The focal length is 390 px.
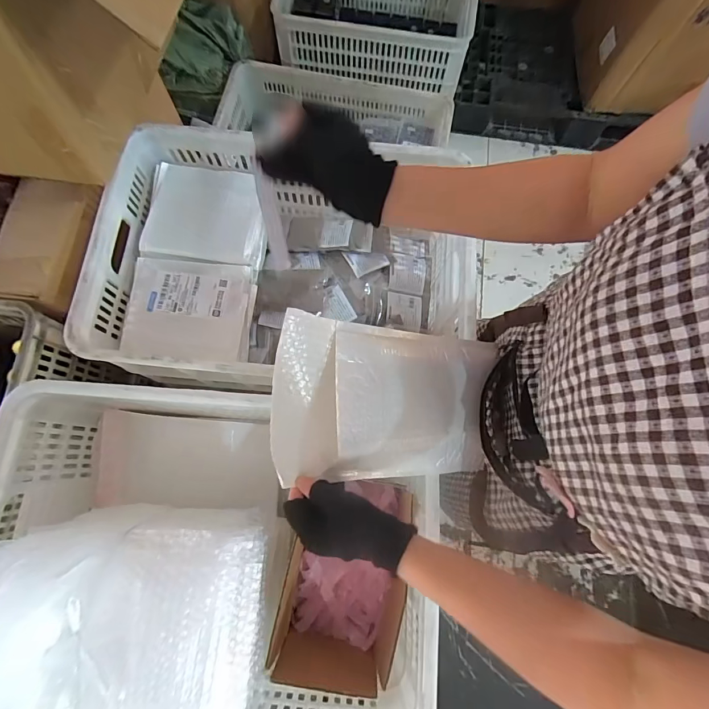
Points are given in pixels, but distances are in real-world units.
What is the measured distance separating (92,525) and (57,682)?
16.5 centimetres

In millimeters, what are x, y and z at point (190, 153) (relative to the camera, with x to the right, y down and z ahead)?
(-297, -365, 703)

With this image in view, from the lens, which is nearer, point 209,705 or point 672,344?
point 672,344

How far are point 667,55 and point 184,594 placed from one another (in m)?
2.08

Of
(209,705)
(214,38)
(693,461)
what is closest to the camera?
(693,461)

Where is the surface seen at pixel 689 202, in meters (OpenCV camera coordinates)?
(0.173, -0.078, 0.199)

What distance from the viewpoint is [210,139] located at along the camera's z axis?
662 mm

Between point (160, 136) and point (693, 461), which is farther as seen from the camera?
point (160, 136)

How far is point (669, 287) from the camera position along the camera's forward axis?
202mm

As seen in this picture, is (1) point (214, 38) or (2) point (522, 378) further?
(1) point (214, 38)

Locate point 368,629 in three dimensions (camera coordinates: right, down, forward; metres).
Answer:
(0.023, 0.455, 0.640)

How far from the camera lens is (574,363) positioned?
263mm

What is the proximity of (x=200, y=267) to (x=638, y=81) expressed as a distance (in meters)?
1.79

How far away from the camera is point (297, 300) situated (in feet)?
2.58

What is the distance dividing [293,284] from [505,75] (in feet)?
4.86

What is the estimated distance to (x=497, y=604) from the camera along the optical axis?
0.32m

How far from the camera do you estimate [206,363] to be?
0.57m

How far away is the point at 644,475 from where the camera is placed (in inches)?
8.12

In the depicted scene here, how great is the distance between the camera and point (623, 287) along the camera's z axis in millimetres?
223

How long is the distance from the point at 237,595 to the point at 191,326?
40.2cm

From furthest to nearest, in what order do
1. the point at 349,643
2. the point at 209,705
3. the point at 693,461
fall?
1. the point at 349,643
2. the point at 209,705
3. the point at 693,461

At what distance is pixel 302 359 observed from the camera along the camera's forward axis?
43.4 cm

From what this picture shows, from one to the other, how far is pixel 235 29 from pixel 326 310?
81.7 centimetres
